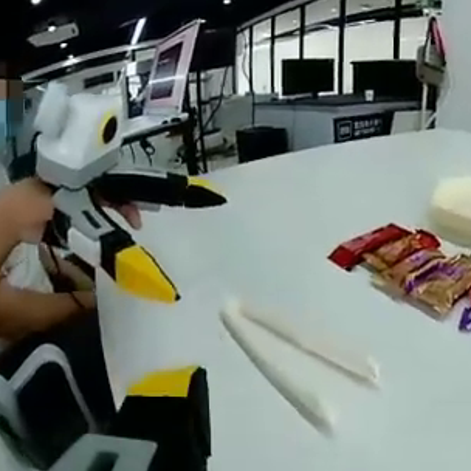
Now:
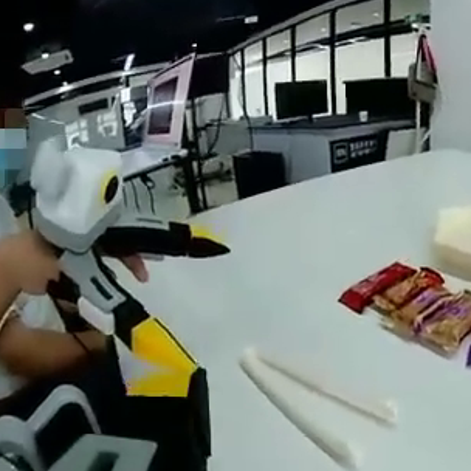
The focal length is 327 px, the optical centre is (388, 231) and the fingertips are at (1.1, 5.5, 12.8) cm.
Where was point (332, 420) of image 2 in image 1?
[312, 379]
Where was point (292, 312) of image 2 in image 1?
[280, 266]
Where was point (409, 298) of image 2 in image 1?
[402, 257]
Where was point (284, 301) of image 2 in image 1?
[273, 256]
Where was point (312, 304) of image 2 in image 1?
[301, 260]
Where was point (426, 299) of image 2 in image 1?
[420, 259]
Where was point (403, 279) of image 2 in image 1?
[397, 239]
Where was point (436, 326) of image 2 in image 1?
[428, 285]
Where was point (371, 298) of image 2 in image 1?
[362, 255]
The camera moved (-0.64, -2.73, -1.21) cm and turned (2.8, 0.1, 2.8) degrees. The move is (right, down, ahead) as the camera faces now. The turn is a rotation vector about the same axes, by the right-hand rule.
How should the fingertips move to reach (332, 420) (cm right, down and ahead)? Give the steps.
Match in image 1: (312, 379)
Lens distortion: too large to triangulate
Depth by eye ≈ 20.4 cm
Right of the camera ≈ -4.0 cm
Down from the camera ≈ 13.6 cm
Offset = (right, down, depth) − fingertips = (-4.0, 13.6, 20.4) − (1.1, 5.5, 12.8) = (-5.1, 8.1, 7.6) cm
Between the fingers? no
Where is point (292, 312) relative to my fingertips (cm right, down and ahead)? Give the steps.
Match in image 1: (280, 266)
Lens distortion: too large to triangulate
Depth by eye ≈ 32.4 cm
Right of the camera ≈ -10.1 cm
Down from the camera ≈ 8.5 cm
Offset = (right, down, depth) − fingertips = (-10.1, 8.5, 32.4) − (1.1, 5.5, 12.8) = (-11.2, 3.0, 19.6) cm
Between the fingers? no
